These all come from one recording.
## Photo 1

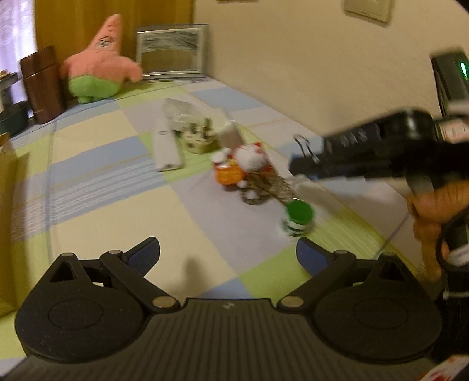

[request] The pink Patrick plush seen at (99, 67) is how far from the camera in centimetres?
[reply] The pink Patrick plush seen at (99, 67) sits about 39.9 cm away.
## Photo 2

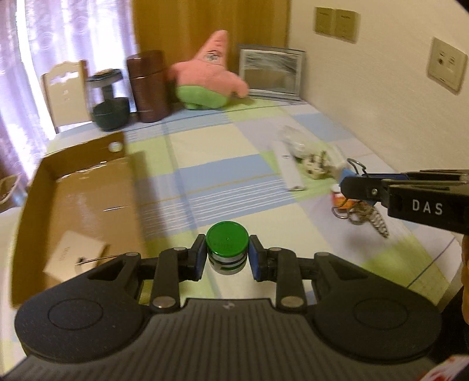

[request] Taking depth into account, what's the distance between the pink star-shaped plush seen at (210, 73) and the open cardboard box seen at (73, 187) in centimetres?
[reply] About 43.1 cm.
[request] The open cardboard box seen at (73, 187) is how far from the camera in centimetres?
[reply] About 36.9 cm from the camera.
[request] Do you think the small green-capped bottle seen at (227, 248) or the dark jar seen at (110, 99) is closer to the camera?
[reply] The small green-capped bottle is nearer the lens.
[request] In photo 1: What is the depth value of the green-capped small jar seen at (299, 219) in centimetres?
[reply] Approximately 20.0 cm.
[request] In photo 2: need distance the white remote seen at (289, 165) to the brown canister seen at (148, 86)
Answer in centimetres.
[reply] They're about 40.4 cm apart.
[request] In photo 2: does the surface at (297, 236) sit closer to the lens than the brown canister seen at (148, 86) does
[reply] yes
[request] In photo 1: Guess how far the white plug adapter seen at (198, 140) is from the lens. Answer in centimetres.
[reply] 31.1 cm, roughly.
